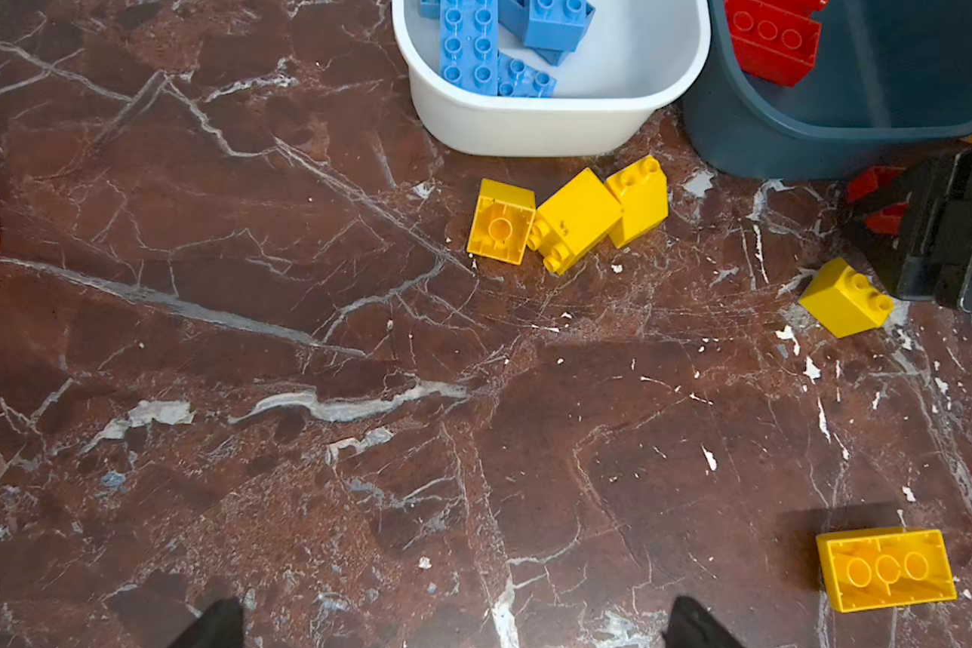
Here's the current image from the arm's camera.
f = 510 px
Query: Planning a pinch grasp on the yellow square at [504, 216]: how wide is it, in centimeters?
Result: 3.1 cm
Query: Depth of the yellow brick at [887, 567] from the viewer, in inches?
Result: 10.2 in
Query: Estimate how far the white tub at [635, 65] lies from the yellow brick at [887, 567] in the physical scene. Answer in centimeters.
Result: 29.7 cm
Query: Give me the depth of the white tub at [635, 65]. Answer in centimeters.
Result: 31.5 cm
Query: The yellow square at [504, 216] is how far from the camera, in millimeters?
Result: 277 mm
